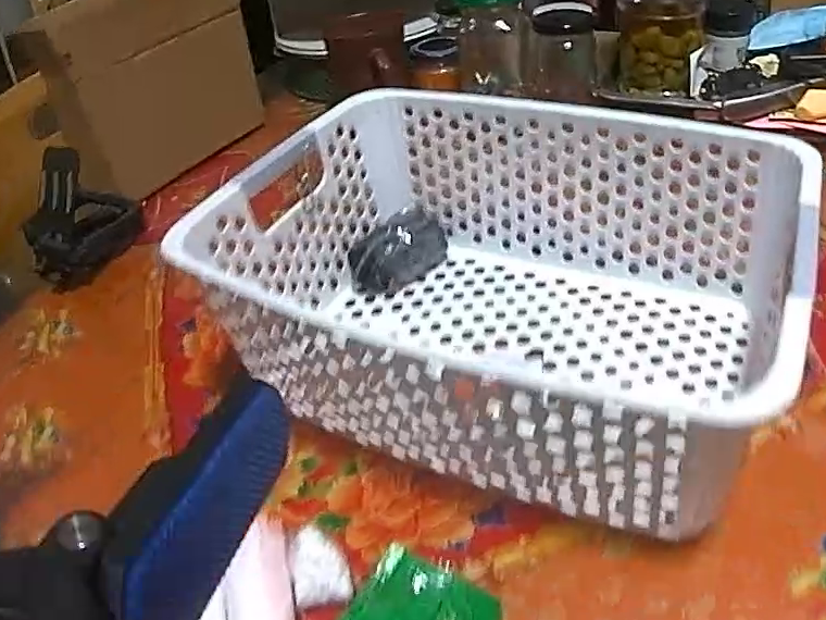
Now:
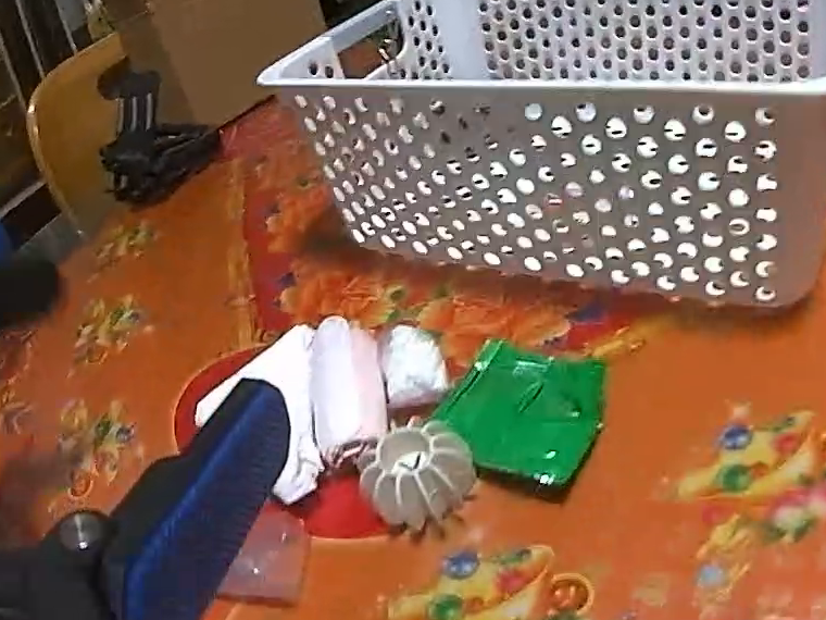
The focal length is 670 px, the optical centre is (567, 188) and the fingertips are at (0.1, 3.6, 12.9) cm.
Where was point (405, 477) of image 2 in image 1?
out of view
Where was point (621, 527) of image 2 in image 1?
out of view
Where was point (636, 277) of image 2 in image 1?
[539, 498]
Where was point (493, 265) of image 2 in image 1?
[401, 457]
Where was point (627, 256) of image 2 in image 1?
[531, 485]
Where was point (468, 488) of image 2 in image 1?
out of view
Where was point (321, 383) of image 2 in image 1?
[233, 585]
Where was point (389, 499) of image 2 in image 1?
out of view
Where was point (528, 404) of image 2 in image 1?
out of view
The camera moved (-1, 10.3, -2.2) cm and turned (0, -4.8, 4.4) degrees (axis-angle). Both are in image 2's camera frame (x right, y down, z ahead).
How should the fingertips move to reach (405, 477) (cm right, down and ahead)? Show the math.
Match in image 1: out of view, so can't triangulate
Estimated depth ≈ 21.7 cm
Right of the camera ≈ -5.7 cm
Down from the camera ≈ 10.2 cm
Offset = (right, down, depth) - fingertips = (-5.7, 10.2, 21.7) - (0.1, 3.6, 12.9) = (-5.8, 6.6, 8.8) cm
Would closing now pinch that exact spot? no
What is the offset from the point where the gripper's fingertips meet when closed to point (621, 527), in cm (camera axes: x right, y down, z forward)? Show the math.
Match in image 1: out of view, so can't triangulate
Estimated depth ≈ 22.5 cm
Right of the camera ≈ 2.0 cm
Down from the camera ≈ 12.5 cm
Offset = (right, down, depth) - fingertips = (2.0, 12.5, 22.5) - (0.1, 3.6, 12.9) = (1.9, 8.9, 9.6) cm
Would closing now pinch that exact spot? no
